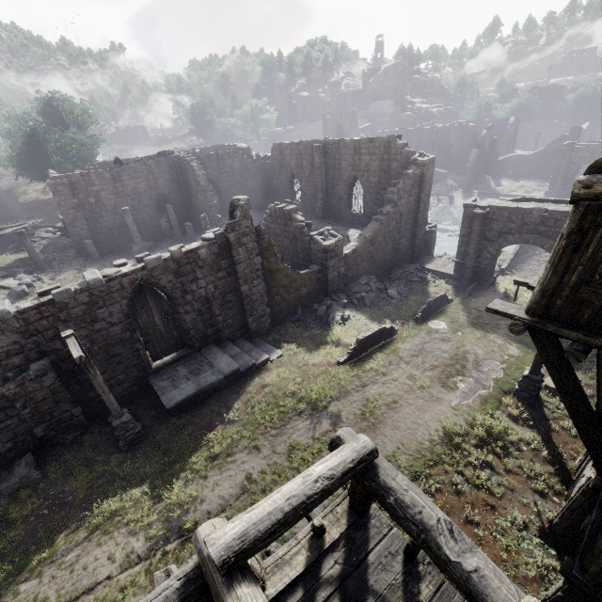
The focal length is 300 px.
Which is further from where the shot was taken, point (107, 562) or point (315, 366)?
point (315, 366)

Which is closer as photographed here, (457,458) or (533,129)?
(457,458)

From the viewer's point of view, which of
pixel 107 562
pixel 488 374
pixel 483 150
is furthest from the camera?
pixel 483 150

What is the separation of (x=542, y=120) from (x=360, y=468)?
96.9 metres

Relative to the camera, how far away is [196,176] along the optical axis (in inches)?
1038

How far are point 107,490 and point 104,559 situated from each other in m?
2.10

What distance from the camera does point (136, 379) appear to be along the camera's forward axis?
41.4 feet

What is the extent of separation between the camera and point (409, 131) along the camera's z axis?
58094mm

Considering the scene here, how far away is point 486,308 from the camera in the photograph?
22.1ft

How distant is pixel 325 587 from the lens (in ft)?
16.7

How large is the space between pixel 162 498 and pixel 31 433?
5.76 metres

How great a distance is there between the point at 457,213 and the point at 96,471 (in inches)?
1845

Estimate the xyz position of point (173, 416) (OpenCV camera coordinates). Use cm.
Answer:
(-494, 447, 1167)

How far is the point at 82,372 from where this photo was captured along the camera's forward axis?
1102 cm

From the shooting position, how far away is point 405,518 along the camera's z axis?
4020 millimetres

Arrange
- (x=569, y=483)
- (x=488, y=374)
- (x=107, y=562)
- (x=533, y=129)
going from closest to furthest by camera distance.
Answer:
1. (x=107, y=562)
2. (x=569, y=483)
3. (x=488, y=374)
4. (x=533, y=129)

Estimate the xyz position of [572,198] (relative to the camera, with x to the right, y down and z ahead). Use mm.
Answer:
(4529, -1703, 5023)

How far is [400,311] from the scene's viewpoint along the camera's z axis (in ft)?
57.8

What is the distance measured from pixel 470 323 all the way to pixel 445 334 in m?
2.09

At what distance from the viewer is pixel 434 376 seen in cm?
1241

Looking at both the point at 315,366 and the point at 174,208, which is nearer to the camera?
the point at 315,366

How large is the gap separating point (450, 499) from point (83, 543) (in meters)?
10.1

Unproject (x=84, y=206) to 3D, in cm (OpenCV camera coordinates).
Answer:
(-1810, -789, 2512)
